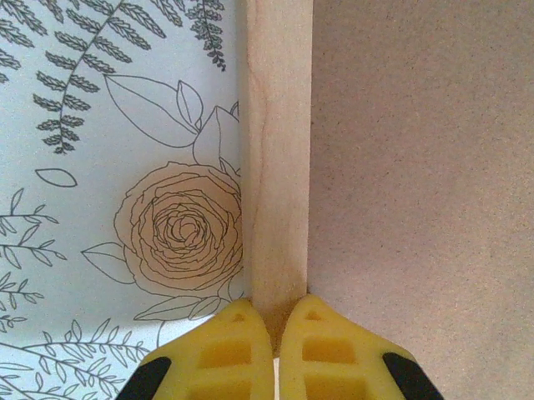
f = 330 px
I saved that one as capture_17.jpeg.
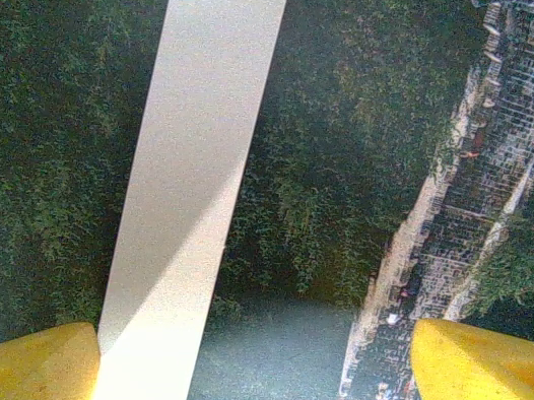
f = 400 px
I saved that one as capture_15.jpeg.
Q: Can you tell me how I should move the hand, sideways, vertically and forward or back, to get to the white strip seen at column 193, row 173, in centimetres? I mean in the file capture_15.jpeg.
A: Left 1.6 cm / up 3.3 cm / forward 2.3 cm
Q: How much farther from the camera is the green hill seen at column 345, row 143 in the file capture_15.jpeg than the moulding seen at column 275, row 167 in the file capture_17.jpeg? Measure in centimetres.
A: 2.0 cm
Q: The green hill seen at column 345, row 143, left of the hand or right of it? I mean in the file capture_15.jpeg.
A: Right
